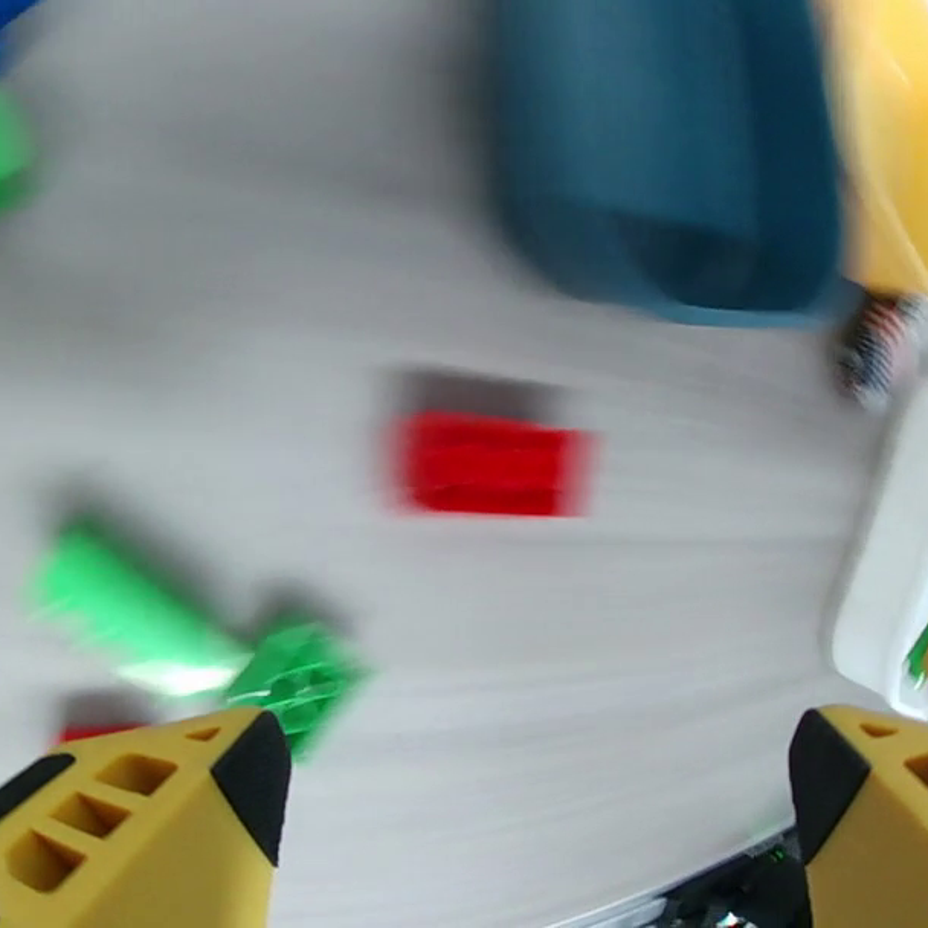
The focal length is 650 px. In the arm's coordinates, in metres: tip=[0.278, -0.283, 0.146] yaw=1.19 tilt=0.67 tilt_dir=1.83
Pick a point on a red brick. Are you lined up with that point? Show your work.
Red brick: at (487, 463)
Going straight down, the gripper lands at: (302, 563)
Gap right in the picture ≈ 0.058 m
Gap up in the picture ≈ 0.033 m
Picture right, in the arm's axes = (cos(yaw), sin(yaw)) = (cos(1.19), sin(1.19)) = (0.372, 0.928)
Picture up, in the arm's axes = (-sin(yaw), cos(yaw)) = (-0.928, 0.372)
Move = gap right · picture right + gap up · picture up = 0.058 · (0.372, 0.928) + 0.033 · (-0.928, 0.372) = (-0.009, 0.066) m
Target = tip + move = (0.278, -0.283) + (-0.009, 0.066) = (0.269, -0.217) m
Length of the move = √((-0.009)² + 0.066²) = 0.067 m
Lined up (within 0.02 m)? 0.067 ≥ 0.02, so no
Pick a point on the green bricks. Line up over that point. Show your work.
Green bricks: at (118, 596)
Going straight down, the gripper lands at: (302, 563)
Gap right in the picture ≈ -0.063 m
Gap up in the picture ≈ 0.002 m
Picture right, in the arm's axes = (cos(yaw), sin(yaw)) = (cos(1.19), sin(1.19)) = (0.372, 0.928)
Picture up, in the arm's axes = (-sin(yaw), cos(yaw)) = (-0.928, 0.372)
Move = gap right · picture right + gap up · picture up = -0.063 · (0.372, 0.928) + 0.002 · (-0.928, 0.372) = (-0.025, -0.058) m
Target = tip + move = (0.278, -0.283) + (-0.025, -0.058) = (0.253, -0.341) m
Length of the move = √((-0.025)² + (-0.058)²) = 0.063 m
Already lined up (within 0.02 m)? 0.063 ≥ 0.02, so no
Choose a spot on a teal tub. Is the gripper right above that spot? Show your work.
Teal tub: at (658, 151)
Going straight down, the gripper lands at: (302, 563)
Gap right in the picture ≈ 0.152 m
Gap up in the picture ≈ 0.166 m
Picture right, in the arm's axes = (cos(yaw), sin(yaw)) = (cos(1.19), sin(1.19)) = (0.372, 0.928)
Picture up, in the arm's axes = (-sin(yaw), cos(yaw)) = (-0.928, 0.372)
Move = gap right · picture right + gap up · picture up = 0.152 · (0.372, 0.928) + 0.166 · (-0.928, 0.372) = (-0.098, 0.203) m
Target = tip + move = (0.278, -0.283) + (-0.098, 0.203) = (0.180, -0.080) m
Length of the move = √((-0.098)² + 0.203²) = 0.225 m
Lined up (within 0.02 m)? 0.225 ≥ 0.02, so no
